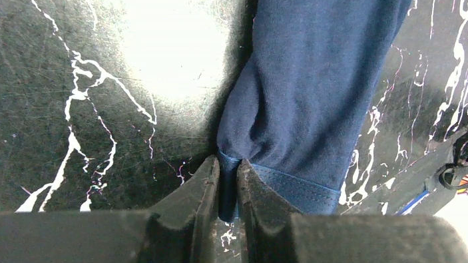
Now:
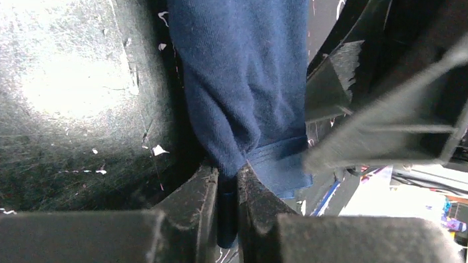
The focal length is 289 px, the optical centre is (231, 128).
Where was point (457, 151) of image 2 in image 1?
out of view
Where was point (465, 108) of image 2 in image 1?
out of view
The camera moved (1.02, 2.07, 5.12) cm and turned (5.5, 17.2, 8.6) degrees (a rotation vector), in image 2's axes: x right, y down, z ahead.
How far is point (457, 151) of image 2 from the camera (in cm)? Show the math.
Match in image 1: out of view, so can't triangulate
Estimated depth ≈ 33.2 cm
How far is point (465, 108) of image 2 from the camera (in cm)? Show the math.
Match in image 1: out of view, so can't triangulate
Estimated depth ≈ 13.8 cm
